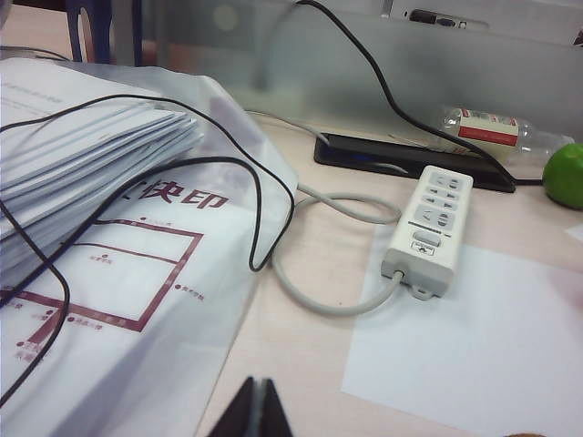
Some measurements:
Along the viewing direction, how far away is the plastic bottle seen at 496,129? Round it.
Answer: 58 centimetres.
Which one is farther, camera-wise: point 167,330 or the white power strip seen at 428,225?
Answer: The white power strip seen at 428,225.
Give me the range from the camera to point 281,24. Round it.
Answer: 59 centimetres.
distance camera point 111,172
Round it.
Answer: 33 centimetres.
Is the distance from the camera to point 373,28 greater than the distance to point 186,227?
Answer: Yes.
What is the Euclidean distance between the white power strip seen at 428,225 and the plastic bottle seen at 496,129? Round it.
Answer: 29 centimetres.
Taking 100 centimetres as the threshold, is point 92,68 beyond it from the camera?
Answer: No.
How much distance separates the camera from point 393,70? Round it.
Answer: 61 centimetres.
